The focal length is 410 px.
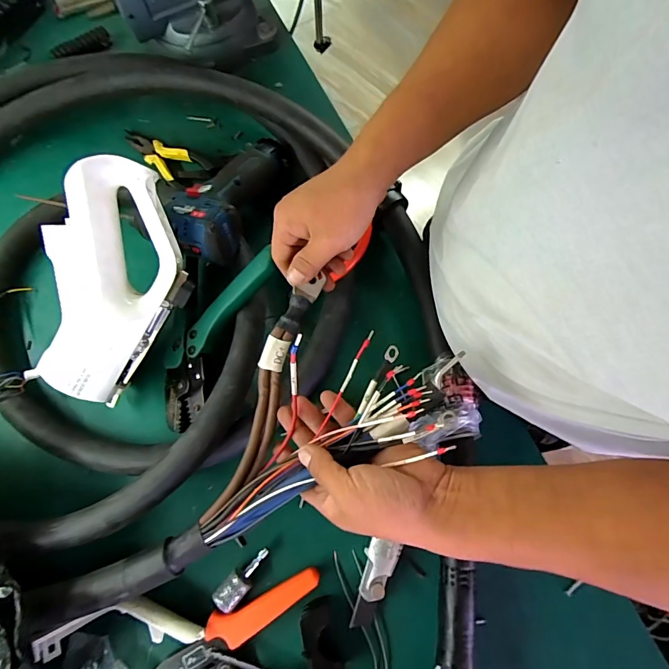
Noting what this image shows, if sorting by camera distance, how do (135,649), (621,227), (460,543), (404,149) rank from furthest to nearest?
(135,649) → (404,149) → (460,543) → (621,227)

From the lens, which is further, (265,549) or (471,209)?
(265,549)

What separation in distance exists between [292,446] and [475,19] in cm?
35.8

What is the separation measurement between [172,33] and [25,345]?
0.449 meters

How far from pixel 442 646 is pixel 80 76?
29.26 inches

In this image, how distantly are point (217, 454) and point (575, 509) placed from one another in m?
0.306

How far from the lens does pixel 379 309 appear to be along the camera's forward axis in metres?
0.479

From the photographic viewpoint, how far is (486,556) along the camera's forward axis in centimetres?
28.0

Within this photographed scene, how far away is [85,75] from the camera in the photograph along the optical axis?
20.30 inches

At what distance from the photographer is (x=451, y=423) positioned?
0.387m

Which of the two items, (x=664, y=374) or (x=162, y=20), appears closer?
(x=664, y=374)

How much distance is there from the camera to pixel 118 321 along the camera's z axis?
0.382 meters

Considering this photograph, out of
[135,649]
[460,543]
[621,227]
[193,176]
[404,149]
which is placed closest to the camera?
[621,227]

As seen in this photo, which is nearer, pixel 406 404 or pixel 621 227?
pixel 621 227

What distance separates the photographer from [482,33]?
287mm

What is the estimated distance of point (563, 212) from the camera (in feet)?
0.729

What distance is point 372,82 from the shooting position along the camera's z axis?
1.649 metres

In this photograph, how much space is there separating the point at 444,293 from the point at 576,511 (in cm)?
19.4

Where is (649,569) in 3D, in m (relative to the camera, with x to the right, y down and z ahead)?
(0.187, 0.140, 0.242)

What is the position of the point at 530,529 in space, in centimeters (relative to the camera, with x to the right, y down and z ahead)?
(12.8, 12.8, 26.6)

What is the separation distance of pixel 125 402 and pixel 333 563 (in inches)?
10.97

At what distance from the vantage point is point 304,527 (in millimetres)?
408

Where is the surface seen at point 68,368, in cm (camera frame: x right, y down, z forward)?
(-24.9, 3.2, 38.1)
